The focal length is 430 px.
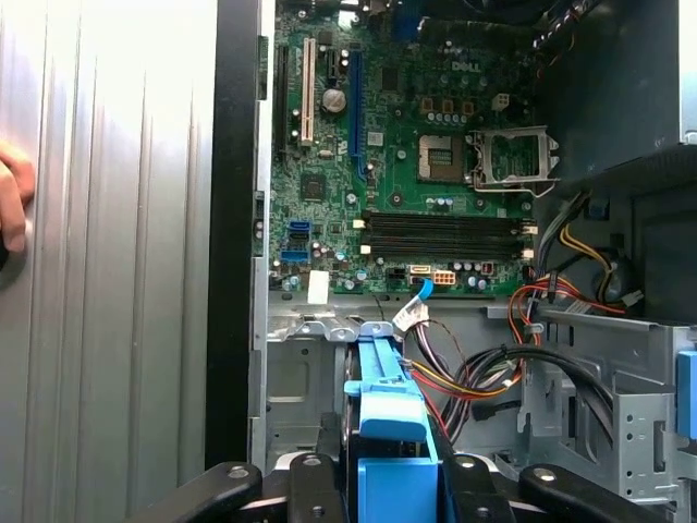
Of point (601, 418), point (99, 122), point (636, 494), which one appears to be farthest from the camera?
point (99, 122)

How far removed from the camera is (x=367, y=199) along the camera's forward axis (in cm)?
36.4

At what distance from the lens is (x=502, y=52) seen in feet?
1.250

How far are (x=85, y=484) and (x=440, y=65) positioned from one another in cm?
46.4

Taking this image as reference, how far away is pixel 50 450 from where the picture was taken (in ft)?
1.144

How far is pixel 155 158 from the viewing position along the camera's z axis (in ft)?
1.189

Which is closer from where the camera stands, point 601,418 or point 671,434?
point 671,434

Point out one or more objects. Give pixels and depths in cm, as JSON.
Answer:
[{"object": "carrier", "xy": [383, 410], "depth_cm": 12.3}]

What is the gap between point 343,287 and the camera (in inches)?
14.18

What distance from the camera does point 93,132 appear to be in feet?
1.171

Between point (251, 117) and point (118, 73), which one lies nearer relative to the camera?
point (251, 117)

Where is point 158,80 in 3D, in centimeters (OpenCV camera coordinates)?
(-16.2, -15.9, 36.3)

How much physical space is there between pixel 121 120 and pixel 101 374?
21.3cm

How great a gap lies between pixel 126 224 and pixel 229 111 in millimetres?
209

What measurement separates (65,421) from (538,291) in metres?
0.410

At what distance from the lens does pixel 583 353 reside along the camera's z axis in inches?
12.35

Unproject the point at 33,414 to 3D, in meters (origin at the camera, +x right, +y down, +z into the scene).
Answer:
(-0.257, 0.120, 0.348)

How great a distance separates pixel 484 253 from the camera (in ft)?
1.216
